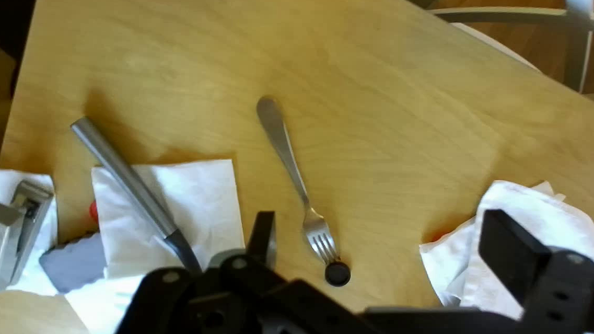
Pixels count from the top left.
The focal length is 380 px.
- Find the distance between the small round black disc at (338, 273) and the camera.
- 18.0 inches.
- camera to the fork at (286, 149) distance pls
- 16.4 inches.
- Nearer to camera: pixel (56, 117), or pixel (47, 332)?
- Pixel (56, 117).
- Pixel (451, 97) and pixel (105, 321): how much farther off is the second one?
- 3.7 inches.
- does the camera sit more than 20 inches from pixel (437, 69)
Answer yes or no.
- No.
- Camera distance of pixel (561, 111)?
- 15.3 inches.
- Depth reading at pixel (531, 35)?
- 40.9 inches.
